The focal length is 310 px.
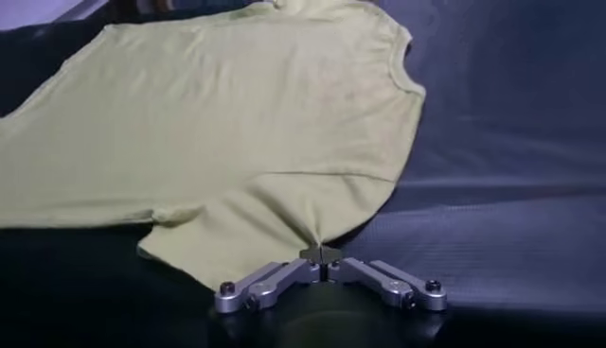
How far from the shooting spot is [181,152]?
35.8cm

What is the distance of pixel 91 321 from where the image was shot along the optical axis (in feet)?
0.832

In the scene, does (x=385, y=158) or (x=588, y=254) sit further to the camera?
(x=385, y=158)

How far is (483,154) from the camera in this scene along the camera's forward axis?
0.303 m

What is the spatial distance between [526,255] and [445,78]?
0.237 meters

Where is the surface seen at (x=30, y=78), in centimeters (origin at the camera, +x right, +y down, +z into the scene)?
(-46.7, -17.2, 52.7)

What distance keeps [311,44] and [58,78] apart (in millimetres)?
422

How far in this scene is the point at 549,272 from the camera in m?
0.228

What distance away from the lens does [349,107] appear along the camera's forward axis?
1.198 ft

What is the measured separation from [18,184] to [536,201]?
54.6 centimetres

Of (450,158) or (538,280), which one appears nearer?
(538,280)

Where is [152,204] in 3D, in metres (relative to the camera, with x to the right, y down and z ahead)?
(-0.155, 0.026, 0.317)

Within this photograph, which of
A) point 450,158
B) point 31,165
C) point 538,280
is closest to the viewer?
point 538,280

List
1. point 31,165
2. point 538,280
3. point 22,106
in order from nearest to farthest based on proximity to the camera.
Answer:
1. point 538,280
2. point 31,165
3. point 22,106

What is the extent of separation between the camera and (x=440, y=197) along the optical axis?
0.917 feet

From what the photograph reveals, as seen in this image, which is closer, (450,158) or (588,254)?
(588,254)

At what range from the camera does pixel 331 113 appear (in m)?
0.363

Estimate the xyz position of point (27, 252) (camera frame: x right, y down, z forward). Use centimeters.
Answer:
(-27.5, 7.3, 30.6)

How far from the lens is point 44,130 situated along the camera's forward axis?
42.7 cm

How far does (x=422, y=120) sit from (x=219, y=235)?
0.807ft

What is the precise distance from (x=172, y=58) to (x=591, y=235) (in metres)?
0.559

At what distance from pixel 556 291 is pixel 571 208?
8.0 cm

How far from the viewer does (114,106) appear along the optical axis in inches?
17.21
